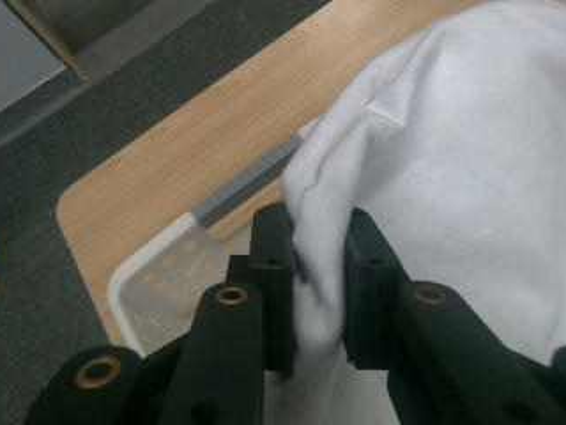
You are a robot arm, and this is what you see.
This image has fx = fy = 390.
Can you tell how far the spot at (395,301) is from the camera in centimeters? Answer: Approx. 7.4 centimeters.
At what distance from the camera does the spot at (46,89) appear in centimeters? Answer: Approx. 127.5 centimeters.
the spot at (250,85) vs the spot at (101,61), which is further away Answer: The spot at (101,61).
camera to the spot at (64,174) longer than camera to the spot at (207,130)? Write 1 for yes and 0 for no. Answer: 1
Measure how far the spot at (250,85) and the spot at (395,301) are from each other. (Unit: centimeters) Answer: Approx. 32.7 centimeters.
